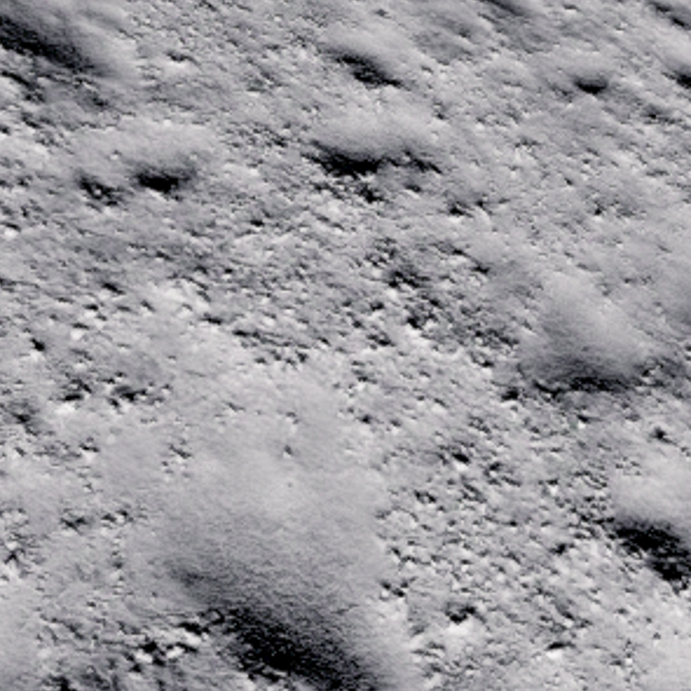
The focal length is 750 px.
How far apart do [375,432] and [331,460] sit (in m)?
0.33

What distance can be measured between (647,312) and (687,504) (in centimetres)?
142

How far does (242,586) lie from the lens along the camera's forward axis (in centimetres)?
412

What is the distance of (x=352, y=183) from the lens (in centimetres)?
536

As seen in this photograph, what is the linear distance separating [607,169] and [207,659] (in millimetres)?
4761

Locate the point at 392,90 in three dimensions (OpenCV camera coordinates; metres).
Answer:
(0.38, -2.11, 5.87)

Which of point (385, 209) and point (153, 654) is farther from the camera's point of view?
point (385, 209)

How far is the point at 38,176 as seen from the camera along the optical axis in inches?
184

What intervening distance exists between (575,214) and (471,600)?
10.1 feet

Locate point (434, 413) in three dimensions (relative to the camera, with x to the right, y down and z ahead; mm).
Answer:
(568, 387, 4815)

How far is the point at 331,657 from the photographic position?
4127 millimetres

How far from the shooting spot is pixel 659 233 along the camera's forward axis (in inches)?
240

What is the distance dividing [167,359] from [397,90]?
2954mm

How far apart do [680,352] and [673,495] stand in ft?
3.67

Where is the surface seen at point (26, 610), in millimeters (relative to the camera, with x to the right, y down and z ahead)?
(-1429, 1147, 3824)

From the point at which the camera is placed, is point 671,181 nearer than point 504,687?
No

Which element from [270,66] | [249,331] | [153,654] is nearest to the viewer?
[153,654]

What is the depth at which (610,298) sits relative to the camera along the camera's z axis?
5638 mm

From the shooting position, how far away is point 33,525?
3955 millimetres

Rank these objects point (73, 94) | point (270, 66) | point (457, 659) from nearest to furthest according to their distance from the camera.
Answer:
1. point (457, 659)
2. point (73, 94)
3. point (270, 66)

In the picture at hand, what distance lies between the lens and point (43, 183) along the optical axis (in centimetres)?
465

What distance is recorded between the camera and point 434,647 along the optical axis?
4.29 metres

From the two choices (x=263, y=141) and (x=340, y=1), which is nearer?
(x=263, y=141)
